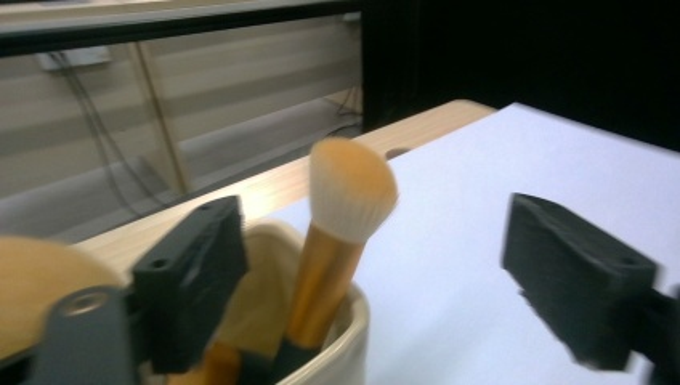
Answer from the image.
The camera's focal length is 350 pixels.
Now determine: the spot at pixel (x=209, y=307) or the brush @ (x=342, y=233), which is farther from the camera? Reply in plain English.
I'd go with the brush @ (x=342, y=233).
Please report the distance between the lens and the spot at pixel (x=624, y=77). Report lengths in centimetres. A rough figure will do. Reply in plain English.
It's roughly 82 centimetres from the lens.
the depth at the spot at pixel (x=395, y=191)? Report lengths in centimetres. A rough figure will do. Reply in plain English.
I'd estimate 12 centimetres.
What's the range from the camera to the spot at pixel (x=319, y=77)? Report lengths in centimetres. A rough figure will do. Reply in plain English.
Somewhere near 166 centimetres.
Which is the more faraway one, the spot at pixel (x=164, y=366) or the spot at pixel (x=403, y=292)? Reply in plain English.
The spot at pixel (x=403, y=292), I'd say.
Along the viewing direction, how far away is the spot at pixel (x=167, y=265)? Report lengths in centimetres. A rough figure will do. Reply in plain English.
I'd estimate 6 centimetres.
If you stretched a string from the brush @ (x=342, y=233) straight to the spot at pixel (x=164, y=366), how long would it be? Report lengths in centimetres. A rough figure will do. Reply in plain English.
That's roughly 7 centimetres.
